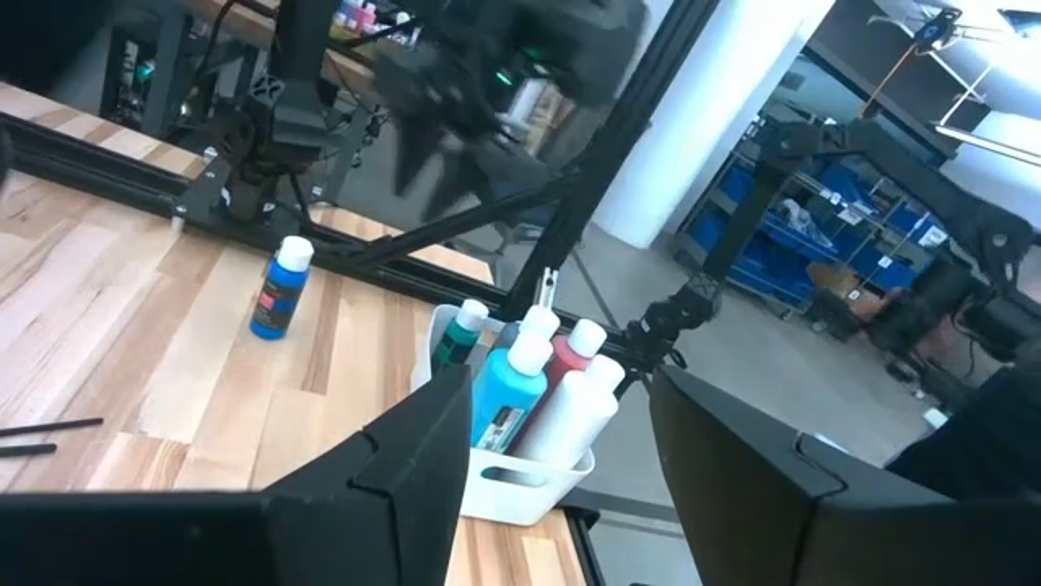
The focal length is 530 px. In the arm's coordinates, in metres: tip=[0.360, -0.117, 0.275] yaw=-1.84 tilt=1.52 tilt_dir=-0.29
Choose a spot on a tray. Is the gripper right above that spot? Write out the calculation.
Tray: pixel (524, 498)
Where the gripper would land: below the picture
Error right in the picture ~ 0.109 m
Error up in the picture ~ 0.242 m
Picture right, in the arm's axes = (cos(yaw), sin(yaw)) = (cos(-1.84), sin(-1.84)) = (-0.266, -0.964)
Picture up, in the arm's axes = (-sin(yaw), cos(yaw)) = (0.964, -0.266)
Move = error right * picture right + error up * picture up = 0.109 * (-0.266, -0.964) + 0.242 * (0.964, -0.266) = (0.204, -0.169) m
New position = tip + move = (0.360, -0.117) + (0.204, -0.169) = (0.564, -0.286) m
Distance to move = sqrt(0.204**2 + (-0.169)**2) = 0.265 m
Lined up (within 0.02 m)? 0.265 >= 0.02, so no
